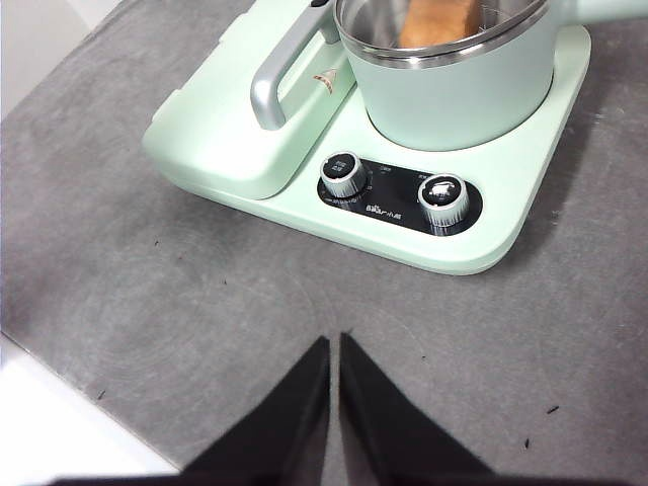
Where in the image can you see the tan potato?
(441, 21)

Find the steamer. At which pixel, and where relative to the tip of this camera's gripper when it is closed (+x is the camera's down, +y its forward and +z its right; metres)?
(456, 96), offset (-0.128, 0.188, 0.083)

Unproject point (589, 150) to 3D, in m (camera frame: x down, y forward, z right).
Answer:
(-0.076, 0.383, 0.215)

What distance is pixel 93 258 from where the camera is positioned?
1.662 feet

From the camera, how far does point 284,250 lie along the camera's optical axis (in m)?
0.429

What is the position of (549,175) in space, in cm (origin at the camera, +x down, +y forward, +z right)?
(-5.5, 38.2, 18.1)

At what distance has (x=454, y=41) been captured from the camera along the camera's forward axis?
28.2 cm

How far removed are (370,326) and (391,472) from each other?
298 mm

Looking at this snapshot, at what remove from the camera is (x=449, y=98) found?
0.313 metres

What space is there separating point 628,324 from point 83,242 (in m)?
0.534

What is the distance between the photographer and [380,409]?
0.083 meters

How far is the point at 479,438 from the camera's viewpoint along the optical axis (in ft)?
0.975

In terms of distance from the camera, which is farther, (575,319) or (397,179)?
(397,179)

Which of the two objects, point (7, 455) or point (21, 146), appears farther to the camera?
point (21, 146)

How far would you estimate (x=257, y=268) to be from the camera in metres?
0.428

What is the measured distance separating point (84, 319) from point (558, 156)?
0.472 meters

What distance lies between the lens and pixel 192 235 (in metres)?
0.478

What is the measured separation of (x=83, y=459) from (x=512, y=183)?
40.4 centimetres

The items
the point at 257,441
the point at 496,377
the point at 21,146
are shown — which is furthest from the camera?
the point at 21,146
